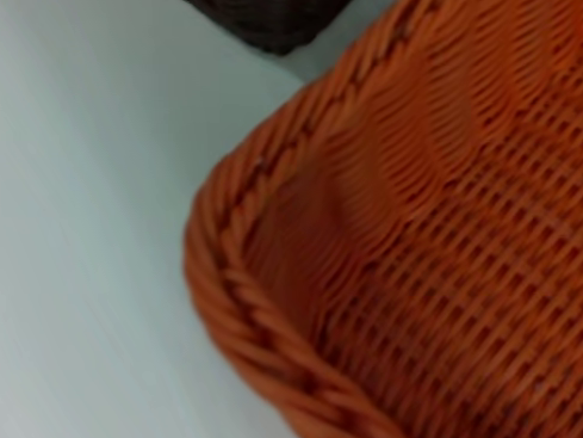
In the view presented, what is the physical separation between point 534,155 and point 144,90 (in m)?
0.15

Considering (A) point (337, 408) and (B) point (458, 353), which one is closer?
(A) point (337, 408)

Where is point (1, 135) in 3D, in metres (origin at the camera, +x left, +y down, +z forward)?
(0.106, -0.031, 0.270)

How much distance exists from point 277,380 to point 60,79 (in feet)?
0.61

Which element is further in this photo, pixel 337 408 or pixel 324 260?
pixel 324 260

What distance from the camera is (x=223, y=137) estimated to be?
278mm

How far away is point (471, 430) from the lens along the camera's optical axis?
0.732 ft

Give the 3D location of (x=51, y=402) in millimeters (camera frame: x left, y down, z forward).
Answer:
(76, 59, 236)

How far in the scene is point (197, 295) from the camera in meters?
0.15

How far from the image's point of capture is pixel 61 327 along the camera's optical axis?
246 mm

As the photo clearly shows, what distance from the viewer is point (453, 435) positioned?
0.22 meters

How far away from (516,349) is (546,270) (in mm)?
30

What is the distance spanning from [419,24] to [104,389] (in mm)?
151

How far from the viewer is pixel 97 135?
10.75 inches

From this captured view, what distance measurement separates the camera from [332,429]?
132 millimetres

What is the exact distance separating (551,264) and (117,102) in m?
0.17

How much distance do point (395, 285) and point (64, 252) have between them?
0.12 metres

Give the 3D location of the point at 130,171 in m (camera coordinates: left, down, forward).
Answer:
(0.059, -0.018, 0.269)

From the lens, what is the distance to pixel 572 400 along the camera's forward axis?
227mm

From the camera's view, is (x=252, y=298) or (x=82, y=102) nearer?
(x=252, y=298)

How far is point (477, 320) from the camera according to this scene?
0.772 feet
